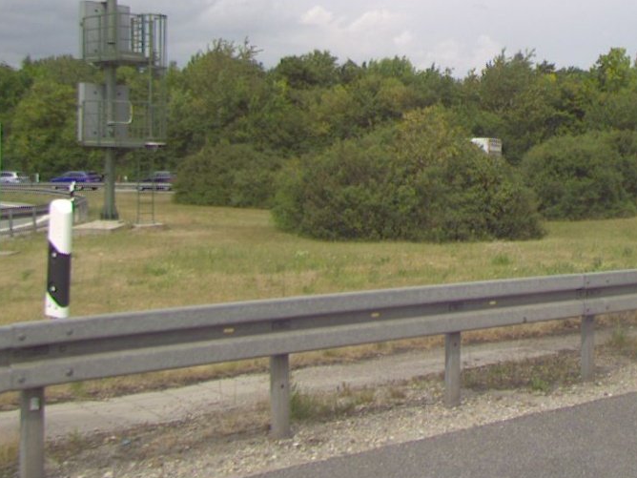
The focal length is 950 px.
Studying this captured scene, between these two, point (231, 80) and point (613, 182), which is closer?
point (613, 182)

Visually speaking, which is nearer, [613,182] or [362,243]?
[362,243]

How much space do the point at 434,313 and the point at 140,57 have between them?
21.9 meters

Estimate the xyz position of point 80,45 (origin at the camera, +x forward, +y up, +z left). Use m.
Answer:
(27.63, 5.32, 6.64)

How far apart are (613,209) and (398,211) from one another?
639 inches

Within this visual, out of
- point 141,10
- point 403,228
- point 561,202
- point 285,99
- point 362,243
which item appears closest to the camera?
point 362,243

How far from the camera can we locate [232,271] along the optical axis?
15.2 meters

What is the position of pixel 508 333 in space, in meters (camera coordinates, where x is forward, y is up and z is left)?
(8.97, -0.87, -1.83)

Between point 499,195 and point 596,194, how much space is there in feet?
44.4

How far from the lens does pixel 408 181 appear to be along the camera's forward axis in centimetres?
2460

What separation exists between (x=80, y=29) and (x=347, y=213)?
382 inches

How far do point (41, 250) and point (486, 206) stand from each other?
11.0 m

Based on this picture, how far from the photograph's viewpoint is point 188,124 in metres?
78.7

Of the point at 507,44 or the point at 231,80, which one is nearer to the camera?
the point at 507,44

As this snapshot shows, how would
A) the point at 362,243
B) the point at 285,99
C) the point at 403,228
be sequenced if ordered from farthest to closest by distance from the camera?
the point at 285,99 → the point at 403,228 → the point at 362,243

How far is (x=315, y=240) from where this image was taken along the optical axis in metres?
22.2

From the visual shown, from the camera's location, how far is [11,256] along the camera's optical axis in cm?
1894

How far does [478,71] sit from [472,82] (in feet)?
3.44

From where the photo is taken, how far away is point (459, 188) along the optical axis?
24848mm

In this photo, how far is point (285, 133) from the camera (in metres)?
73.1

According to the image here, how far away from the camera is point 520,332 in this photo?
891 centimetres

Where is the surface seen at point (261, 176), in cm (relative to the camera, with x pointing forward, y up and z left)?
(5020, 318, 287)

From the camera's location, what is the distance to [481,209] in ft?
80.6
